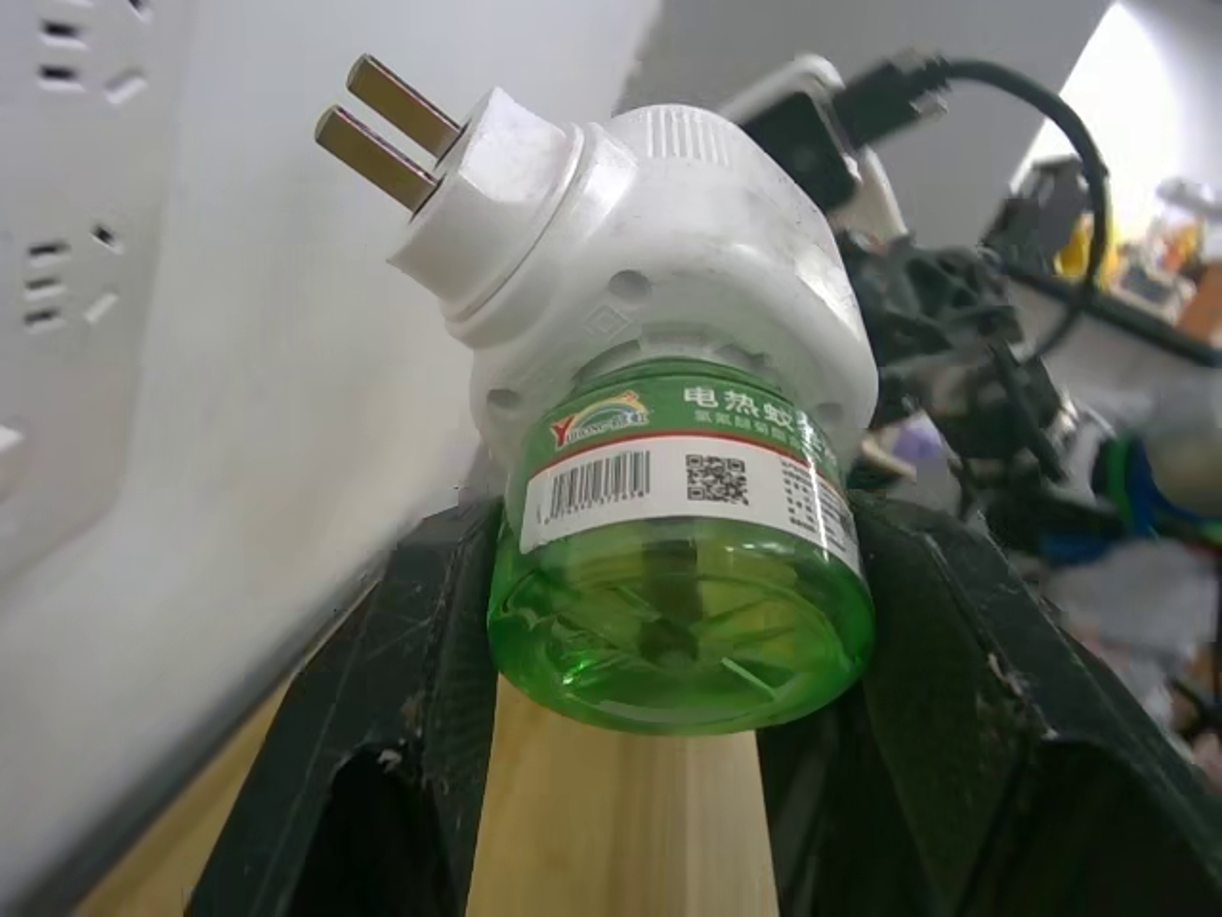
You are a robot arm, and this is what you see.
- Looking at the translucent green liquid bottle, how wide is it? Measure in cm. No need to be exact.
= 4
